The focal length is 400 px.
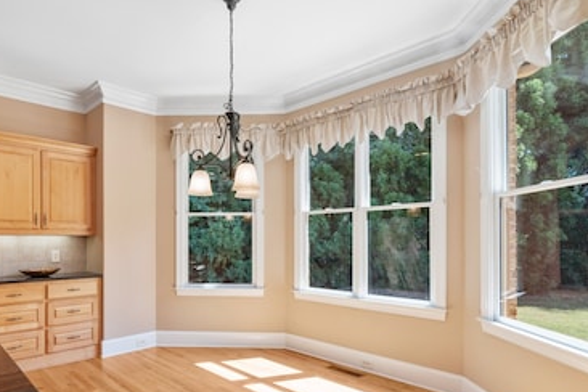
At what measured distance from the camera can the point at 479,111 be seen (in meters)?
3.25

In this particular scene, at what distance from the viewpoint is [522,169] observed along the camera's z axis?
2.89m

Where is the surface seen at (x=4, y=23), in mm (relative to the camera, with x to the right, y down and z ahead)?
(-2193, -1292, 2904)

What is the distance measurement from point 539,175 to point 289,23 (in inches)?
78.2

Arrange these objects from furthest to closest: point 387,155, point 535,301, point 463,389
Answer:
point 387,155 → point 463,389 → point 535,301

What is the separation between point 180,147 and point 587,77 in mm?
3483

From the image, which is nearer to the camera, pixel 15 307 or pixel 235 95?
pixel 15 307

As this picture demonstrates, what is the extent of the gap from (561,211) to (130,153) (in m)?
3.81

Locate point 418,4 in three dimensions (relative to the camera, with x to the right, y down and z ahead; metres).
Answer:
(0.81, -1.30, 3.13)

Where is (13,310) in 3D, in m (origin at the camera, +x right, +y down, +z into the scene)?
(-2.60, 1.06, 3.30)

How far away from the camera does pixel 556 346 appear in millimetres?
2348

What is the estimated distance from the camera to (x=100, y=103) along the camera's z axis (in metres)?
4.18

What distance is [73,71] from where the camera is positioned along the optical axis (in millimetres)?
3763

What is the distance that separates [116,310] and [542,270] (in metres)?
3.73

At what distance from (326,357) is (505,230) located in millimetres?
2082

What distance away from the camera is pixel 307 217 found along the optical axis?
4.48 metres

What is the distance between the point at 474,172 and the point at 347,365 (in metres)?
2.08

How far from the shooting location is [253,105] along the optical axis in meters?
4.71

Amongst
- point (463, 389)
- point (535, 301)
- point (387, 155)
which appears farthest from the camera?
point (387, 155)

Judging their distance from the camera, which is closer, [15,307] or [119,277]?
[15,307]

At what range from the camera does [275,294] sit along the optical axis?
4.50 metres

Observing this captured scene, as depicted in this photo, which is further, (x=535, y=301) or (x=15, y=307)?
(x=15, y=307)

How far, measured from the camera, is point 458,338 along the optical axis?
3.33 m
